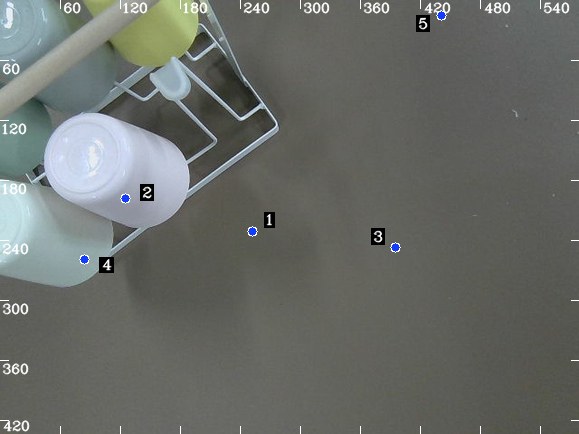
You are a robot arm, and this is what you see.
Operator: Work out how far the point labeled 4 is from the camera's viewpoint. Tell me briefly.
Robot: I'd say 30.1cm.
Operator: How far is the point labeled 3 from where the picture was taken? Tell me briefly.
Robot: Somewhere near 39.4cm.
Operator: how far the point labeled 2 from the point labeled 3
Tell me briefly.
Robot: It comes to 24.3cm.
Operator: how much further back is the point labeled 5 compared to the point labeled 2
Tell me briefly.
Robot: It's 14.4cm deeper.
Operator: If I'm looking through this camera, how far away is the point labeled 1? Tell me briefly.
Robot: Maybe 40.3cm.
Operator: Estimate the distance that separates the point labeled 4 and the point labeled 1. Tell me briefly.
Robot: It comes to 15.2cm.
